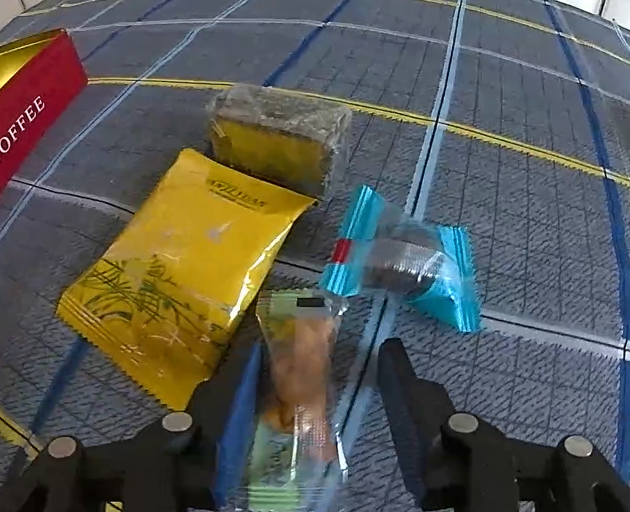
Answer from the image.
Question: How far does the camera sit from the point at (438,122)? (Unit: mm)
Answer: approx. 197 mm

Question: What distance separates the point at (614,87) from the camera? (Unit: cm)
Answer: approx. 23.1 cm

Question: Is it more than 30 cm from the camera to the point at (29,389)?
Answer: no

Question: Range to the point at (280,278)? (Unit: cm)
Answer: approx. 14.7 cm

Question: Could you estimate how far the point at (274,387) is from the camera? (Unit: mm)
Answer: approx. 113 mm

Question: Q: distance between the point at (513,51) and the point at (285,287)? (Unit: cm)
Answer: approx. 26.3 cm

